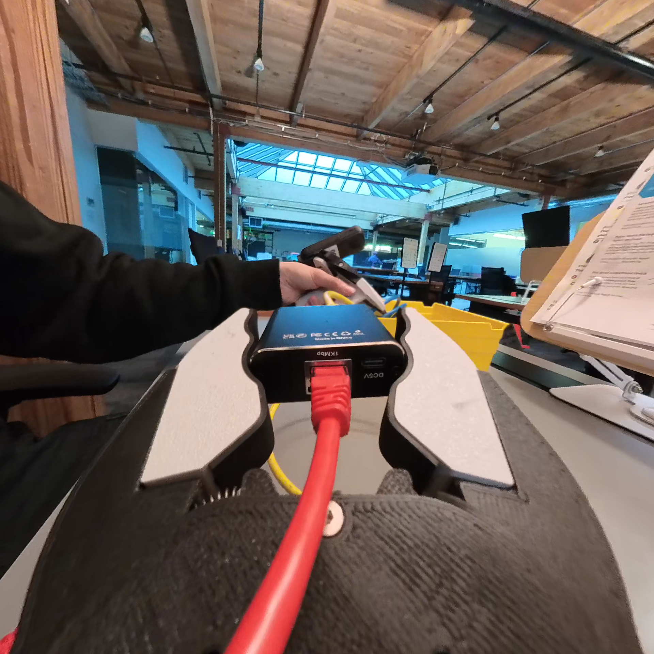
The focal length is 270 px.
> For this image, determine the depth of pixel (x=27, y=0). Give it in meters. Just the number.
0.562
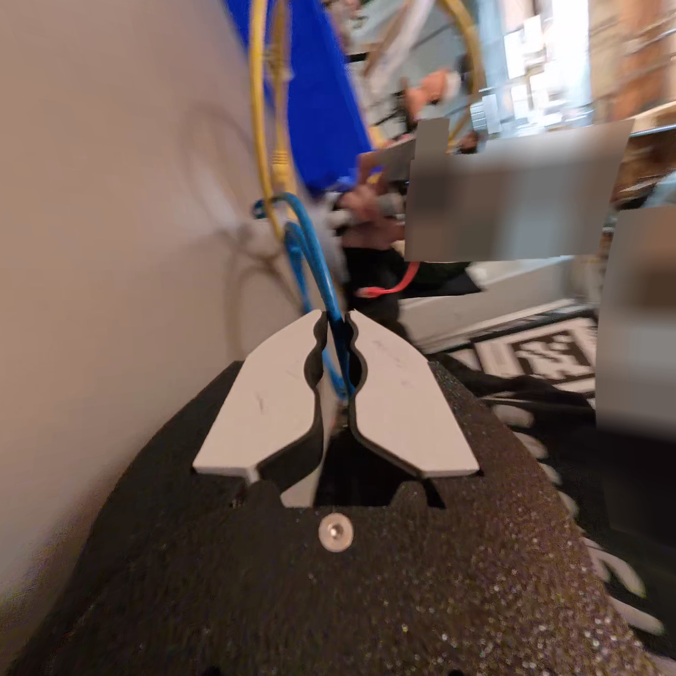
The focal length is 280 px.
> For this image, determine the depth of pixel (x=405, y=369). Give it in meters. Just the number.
0.091
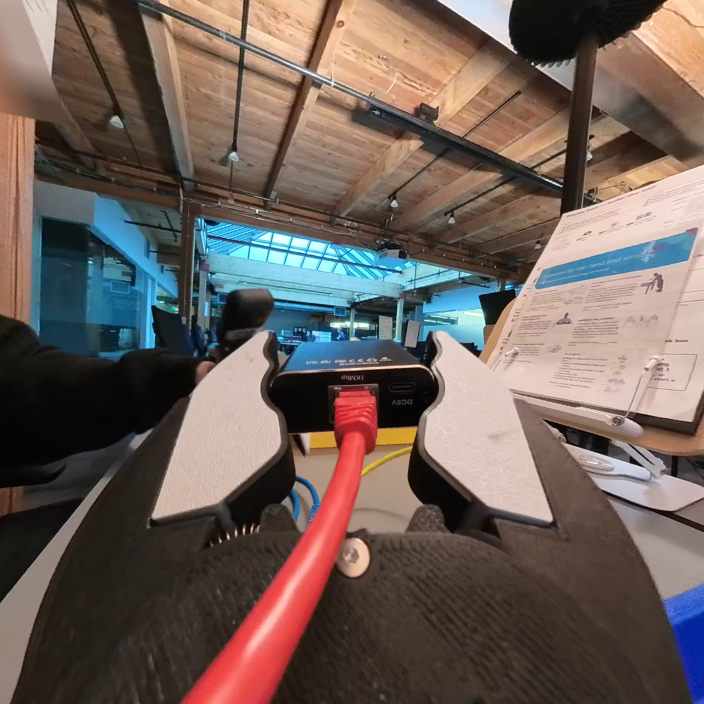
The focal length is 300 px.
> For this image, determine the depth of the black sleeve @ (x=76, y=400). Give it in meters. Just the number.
0.332
